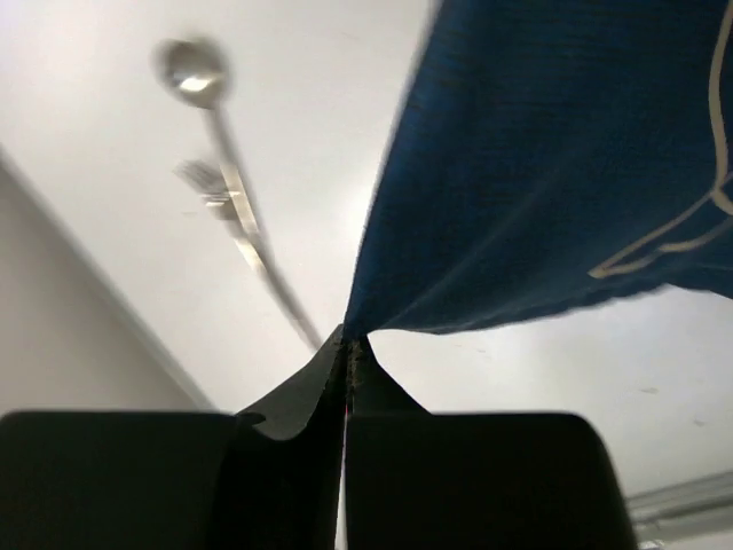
point <478, 345> depth value: 0.36 m.
est. distance point <134, 25> to point <170, 507>: 0.43 m.
point <478, 345> distance from point <380, 466>: 0.34 m.
sensor-to-point <134, 25> distance: 0.36 m.
